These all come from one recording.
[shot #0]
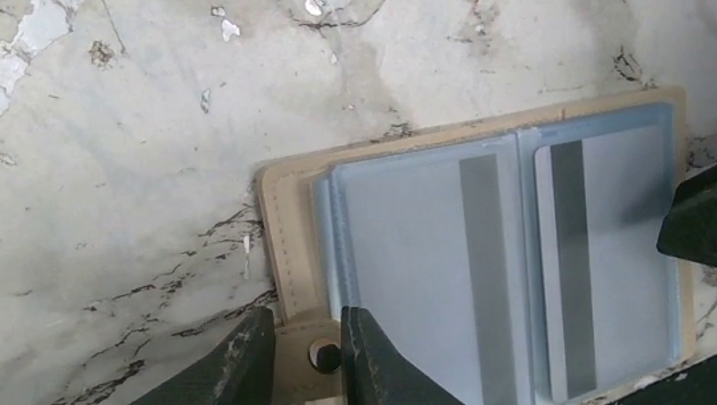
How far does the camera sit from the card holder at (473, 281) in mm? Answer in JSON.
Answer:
{"result_mm": 172}
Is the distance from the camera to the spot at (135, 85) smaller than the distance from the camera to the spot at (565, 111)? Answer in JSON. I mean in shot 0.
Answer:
{"result": true}
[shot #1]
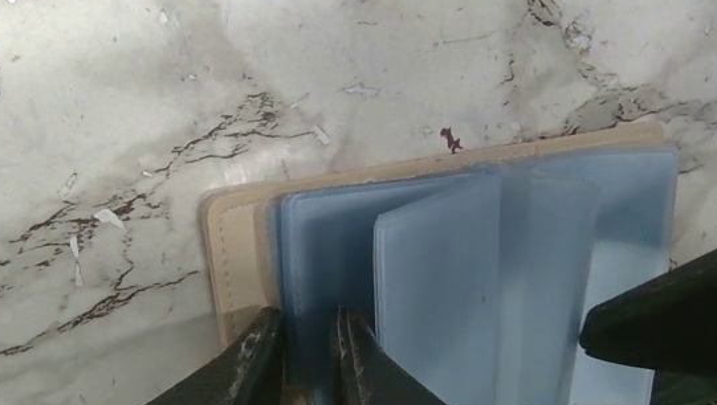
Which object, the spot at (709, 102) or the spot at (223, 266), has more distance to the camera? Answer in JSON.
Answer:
{"result": "spot at (709, 102)"}
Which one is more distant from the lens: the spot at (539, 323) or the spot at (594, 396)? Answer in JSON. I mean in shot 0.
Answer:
{"result": "spot at (594, 396)"}
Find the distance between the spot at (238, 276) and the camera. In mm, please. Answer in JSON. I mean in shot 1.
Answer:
{"result_mm": 144}
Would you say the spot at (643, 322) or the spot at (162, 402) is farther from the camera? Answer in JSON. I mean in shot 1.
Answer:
{"result": "spot at (643, 322)"}
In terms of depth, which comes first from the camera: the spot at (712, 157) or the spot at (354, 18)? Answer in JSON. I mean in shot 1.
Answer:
{"result": "spot at (354, 18)"}
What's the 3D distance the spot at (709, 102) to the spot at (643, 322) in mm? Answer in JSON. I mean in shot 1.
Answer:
{"result_mm": 122}
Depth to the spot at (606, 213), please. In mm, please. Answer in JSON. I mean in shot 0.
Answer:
{"result_mm": 192}
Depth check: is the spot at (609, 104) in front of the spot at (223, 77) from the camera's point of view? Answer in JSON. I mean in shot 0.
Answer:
{"result": false}
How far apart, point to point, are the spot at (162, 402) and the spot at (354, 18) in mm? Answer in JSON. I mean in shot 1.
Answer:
{"result_mm": 103}
